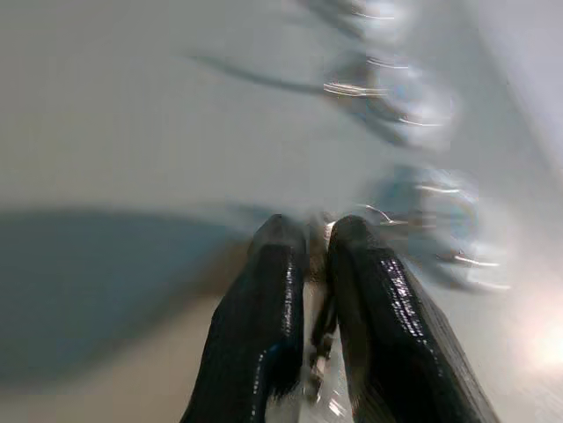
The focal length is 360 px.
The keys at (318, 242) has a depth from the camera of 5 inches.
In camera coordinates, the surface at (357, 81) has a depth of 6 inches.
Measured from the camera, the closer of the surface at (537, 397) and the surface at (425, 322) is the surface at (425, 322).
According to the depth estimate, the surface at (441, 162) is 6 inches from the camera.
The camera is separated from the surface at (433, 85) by 7 inches.
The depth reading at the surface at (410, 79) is 7 inches.
